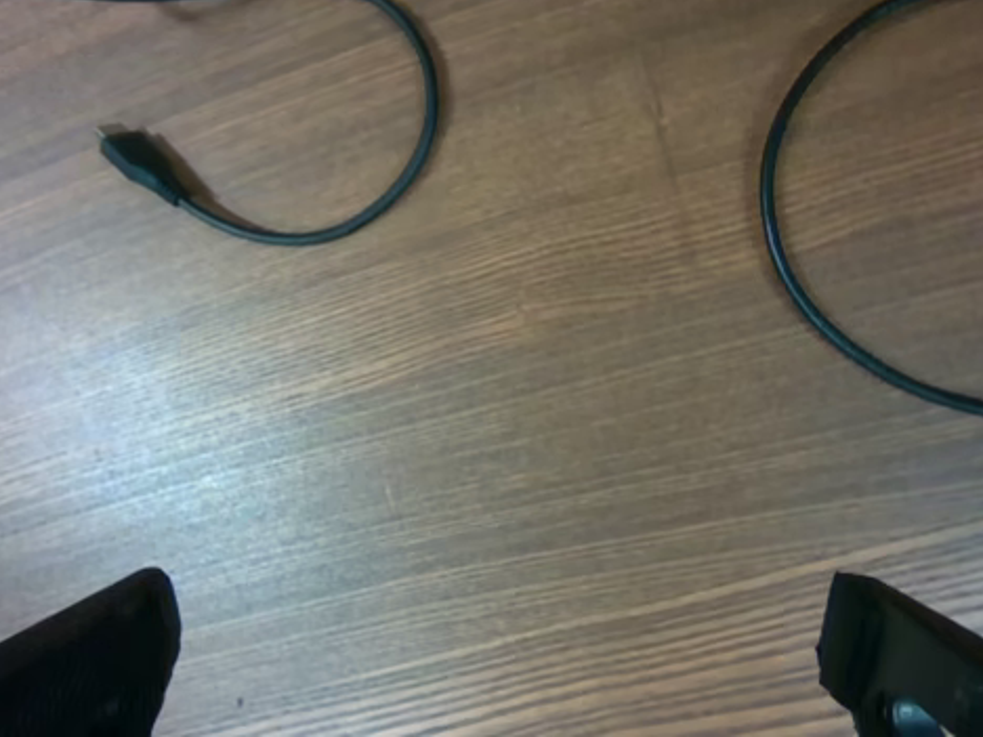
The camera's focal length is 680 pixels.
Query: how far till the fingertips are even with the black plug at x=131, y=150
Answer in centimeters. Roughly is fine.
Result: Approx. 25 cm.
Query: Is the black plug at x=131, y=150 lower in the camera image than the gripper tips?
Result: No.
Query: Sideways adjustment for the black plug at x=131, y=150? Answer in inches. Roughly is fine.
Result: 7 in to the left.
